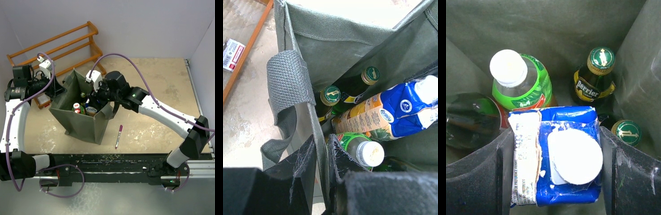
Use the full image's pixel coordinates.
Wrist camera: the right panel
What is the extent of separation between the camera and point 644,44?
0.21 metres

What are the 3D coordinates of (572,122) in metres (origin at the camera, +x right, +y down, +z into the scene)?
(0.012, 0.010, 0.134)

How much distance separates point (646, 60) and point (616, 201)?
15.2 centimetres

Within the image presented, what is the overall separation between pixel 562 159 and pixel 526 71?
0.10m

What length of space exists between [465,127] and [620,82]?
0.649ft

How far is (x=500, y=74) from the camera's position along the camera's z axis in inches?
7.26

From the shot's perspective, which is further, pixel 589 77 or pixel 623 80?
pixel 623 80

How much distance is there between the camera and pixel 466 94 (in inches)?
8.16

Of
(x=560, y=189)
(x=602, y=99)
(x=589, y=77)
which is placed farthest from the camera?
(x=602, y=99)

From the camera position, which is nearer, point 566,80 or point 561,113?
point 561,113

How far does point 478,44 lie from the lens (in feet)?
0.82

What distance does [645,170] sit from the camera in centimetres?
7.2

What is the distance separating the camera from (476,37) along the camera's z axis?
0.24m

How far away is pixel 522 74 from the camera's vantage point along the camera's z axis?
0.19m

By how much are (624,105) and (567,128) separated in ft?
0.56

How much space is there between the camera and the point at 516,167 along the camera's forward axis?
0.419 feet

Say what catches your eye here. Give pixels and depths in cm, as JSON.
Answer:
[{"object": "green-label bottle", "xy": [518, 81], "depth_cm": 19.0}, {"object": "canvas bag", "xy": [518, 8], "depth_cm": 20.2}, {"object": "blue juice carton", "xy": [557, 159], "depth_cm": 11.9}]

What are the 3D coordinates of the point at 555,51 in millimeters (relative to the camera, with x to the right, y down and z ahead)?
(2, -77, 293)
